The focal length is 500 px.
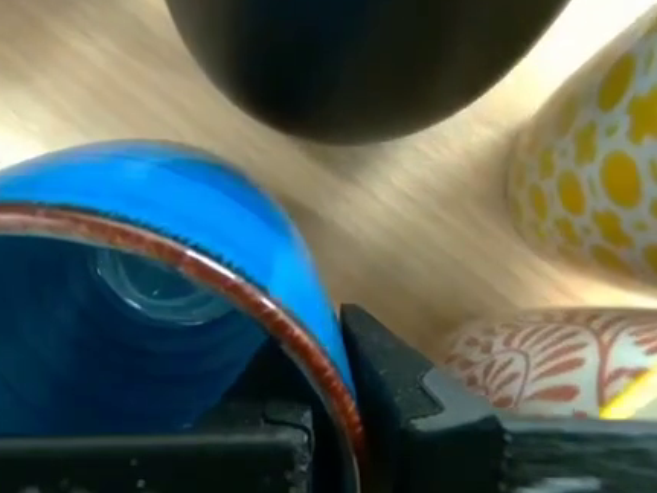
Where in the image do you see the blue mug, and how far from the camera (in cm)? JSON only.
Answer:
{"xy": [87, 319], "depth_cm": 13.5}

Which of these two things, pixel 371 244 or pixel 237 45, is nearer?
pixel 237 45

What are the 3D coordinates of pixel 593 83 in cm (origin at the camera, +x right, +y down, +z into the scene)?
(6.2, -3.8, 12.2)

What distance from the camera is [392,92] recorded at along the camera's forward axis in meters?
0.111

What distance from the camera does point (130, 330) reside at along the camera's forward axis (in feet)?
0.466

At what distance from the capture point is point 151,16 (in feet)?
0.572

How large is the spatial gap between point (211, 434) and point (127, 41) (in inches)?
6.93

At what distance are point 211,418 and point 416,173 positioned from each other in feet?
0.454

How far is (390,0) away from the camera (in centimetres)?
8.2

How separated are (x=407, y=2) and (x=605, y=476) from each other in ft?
0.236

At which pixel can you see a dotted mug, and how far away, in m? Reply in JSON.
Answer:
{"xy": [651, 151], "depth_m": 0.098}

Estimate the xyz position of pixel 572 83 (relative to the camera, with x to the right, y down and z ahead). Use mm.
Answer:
(64, -43, 138)

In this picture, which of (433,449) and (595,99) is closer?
(433,449)

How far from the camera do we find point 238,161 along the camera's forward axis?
176 mm

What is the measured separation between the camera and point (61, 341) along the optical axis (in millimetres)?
126

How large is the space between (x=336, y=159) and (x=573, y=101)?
0.252ft

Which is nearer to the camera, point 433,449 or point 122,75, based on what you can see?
point 433,449

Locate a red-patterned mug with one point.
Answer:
[544, 365]

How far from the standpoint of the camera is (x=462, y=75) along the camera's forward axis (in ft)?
0.364

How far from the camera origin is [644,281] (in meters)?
0.126
